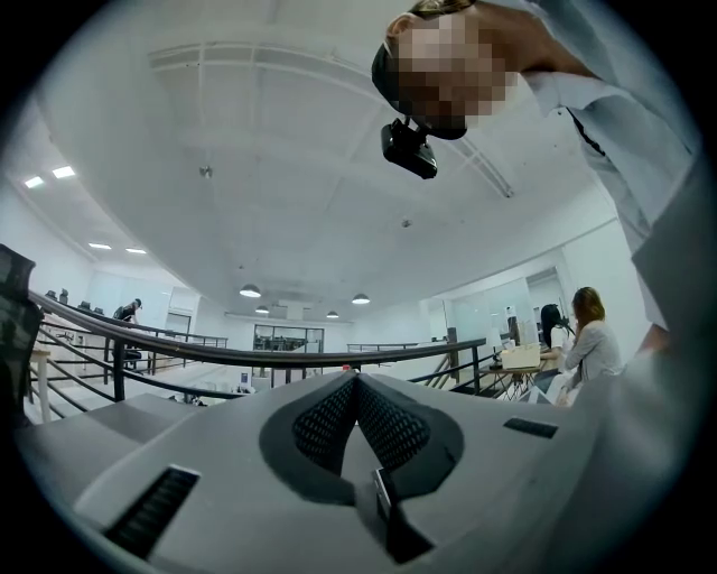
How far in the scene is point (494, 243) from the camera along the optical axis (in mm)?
2632

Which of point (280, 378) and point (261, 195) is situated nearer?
point (261, 195)

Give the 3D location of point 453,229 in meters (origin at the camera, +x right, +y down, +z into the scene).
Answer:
(2.122, -1.307, 3.407)

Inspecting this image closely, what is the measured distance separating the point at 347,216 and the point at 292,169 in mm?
1421

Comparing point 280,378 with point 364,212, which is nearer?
point 364,212

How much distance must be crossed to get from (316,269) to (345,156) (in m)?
3.666

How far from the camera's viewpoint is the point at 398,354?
1.087m

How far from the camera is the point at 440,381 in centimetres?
300.4

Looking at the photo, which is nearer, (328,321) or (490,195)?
(490,195)

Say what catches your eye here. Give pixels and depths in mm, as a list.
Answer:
- railing (224,353): 669 mm

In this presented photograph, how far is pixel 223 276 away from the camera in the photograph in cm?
456.5

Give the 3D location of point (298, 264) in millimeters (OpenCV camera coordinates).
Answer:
(-1828, -709, 4950)

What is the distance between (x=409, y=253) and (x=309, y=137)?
3.609 m

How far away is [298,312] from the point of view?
635.2cm

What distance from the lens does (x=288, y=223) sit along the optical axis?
3.408 metres

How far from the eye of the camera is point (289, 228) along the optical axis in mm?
3538

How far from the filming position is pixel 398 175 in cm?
240.9

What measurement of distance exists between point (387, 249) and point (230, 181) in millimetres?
3836
